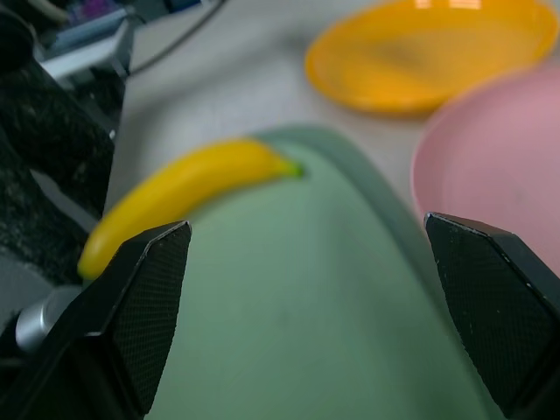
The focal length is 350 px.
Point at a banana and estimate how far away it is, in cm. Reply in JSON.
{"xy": [220, 168], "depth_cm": 23.8}
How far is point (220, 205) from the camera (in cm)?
24.6
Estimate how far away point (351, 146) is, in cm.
24.8
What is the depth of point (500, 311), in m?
0.068
